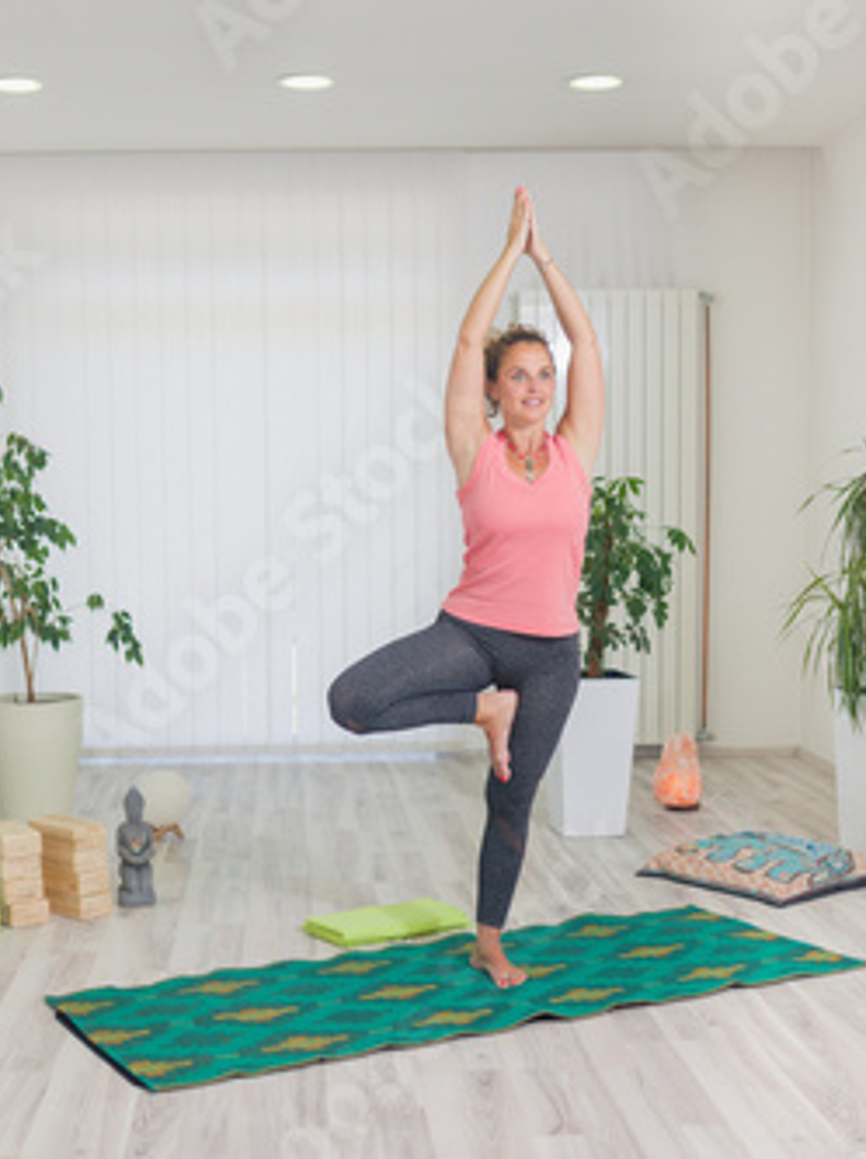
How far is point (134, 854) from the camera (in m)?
4.32
